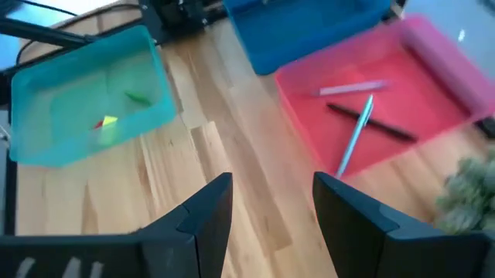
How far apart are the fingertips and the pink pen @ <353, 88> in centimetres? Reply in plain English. Straight-line range from the fingertips to the pink pen @ <353, 88>: 36.4 cm.
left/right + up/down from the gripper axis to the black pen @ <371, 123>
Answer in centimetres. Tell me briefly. The gripper should go 17.6 cm right and 5.9 cm down.
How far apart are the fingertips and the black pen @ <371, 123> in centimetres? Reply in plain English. Straight-line range from the fingertips to the black pen @ <371, 123>: 33.7 cm.
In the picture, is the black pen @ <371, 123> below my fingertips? No.
